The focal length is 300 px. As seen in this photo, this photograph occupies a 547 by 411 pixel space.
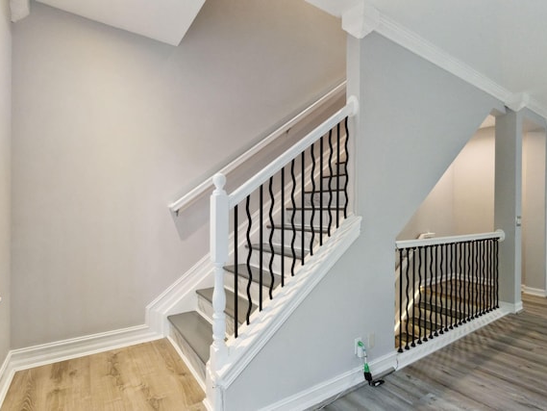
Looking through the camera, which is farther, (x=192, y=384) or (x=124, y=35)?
(x=124, y=35)

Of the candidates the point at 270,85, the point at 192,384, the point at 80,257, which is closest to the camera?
the point at 192,384

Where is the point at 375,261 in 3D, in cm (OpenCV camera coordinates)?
(72, 40, 217)

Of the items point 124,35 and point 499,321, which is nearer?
point 124,35

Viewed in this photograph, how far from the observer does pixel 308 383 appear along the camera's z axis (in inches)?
72.0

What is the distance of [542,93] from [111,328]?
501 cm

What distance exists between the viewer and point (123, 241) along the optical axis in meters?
2.38

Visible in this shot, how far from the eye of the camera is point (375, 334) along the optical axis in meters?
2.18

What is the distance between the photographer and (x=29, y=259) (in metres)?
2.05

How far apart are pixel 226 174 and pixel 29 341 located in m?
1.89

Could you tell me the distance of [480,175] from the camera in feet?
16.9

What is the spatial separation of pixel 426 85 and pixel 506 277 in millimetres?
2636

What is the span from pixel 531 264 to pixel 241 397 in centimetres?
489

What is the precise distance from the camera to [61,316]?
2151 mm

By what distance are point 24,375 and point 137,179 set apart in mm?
1501

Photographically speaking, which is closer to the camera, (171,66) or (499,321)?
(171,66)

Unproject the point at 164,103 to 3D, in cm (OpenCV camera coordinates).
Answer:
(-92, -86, 253)

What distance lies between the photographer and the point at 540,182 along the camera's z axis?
434cm

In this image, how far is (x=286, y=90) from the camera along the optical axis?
10.7 feet

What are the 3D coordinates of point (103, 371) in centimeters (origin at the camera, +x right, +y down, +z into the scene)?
(-114, 110, 199)

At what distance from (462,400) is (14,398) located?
271 cm

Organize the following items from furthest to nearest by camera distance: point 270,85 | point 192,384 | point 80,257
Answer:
point 270,85
point 80,257
point 192,384

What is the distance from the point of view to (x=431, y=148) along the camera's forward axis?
2.57m
